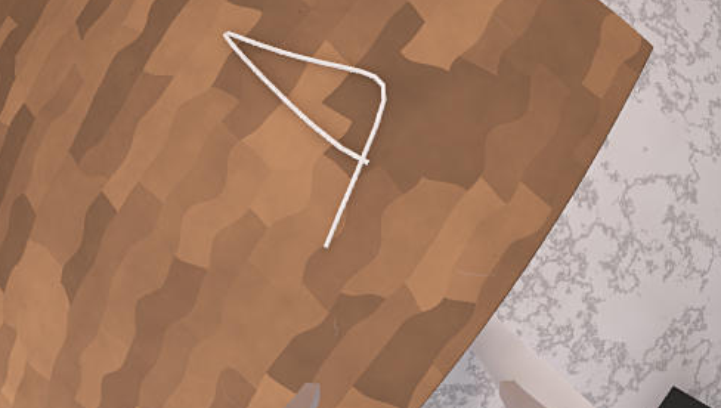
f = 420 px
The depth of the point at (149,55) is twenty-nine centimetres.
Comparing the point at (486,263) and the point at (672,95), the more distant object is the point at (672,95).
The point at (3,287) lies at roughly thirty centimetres from the camera.
The depth offset of the point at (652,82) relative to the point at (237,215) is seventy-nine centimetres.
The distance from the camera to the point at (46,368) is twenty-nine centimetres.
